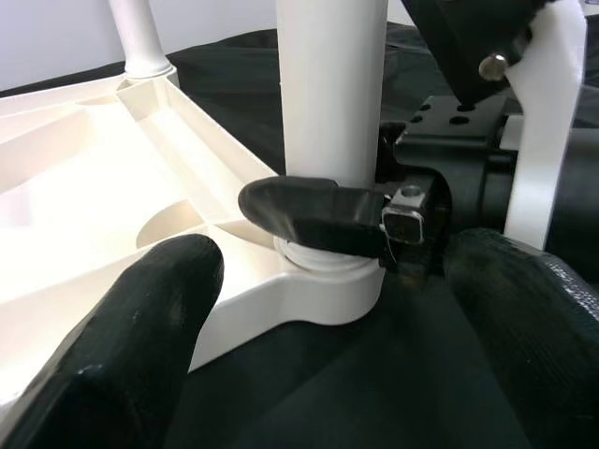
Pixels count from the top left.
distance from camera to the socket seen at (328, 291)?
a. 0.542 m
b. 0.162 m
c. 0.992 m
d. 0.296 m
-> b
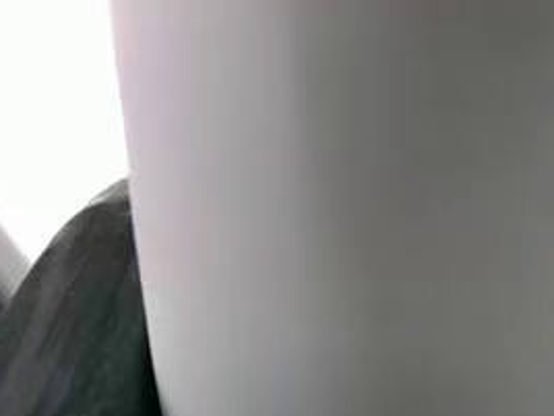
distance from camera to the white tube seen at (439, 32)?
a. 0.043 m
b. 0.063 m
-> a
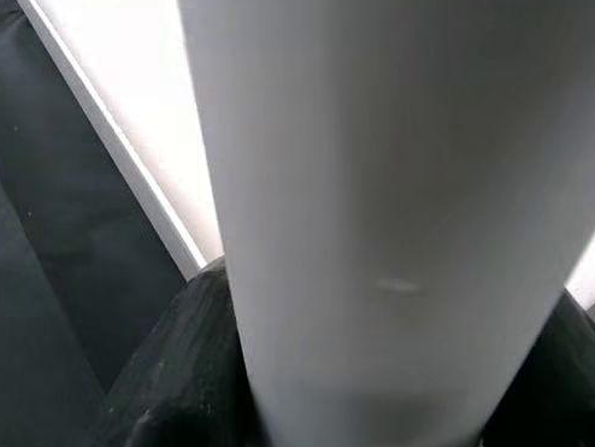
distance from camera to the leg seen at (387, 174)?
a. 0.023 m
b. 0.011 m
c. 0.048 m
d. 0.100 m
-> c
